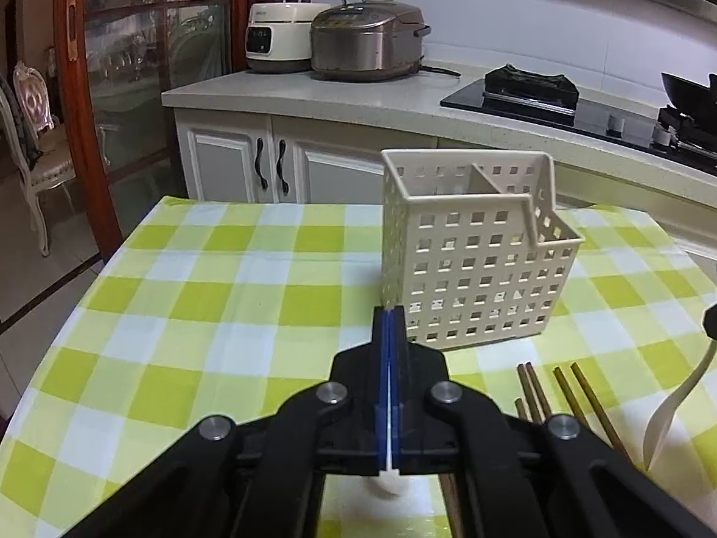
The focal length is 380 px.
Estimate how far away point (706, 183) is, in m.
0.47
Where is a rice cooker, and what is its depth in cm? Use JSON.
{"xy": [277, 36], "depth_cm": 95.2}
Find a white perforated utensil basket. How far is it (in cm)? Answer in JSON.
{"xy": [476, 252], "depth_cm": 24.9}
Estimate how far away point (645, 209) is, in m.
0.55
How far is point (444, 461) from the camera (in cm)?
6.7
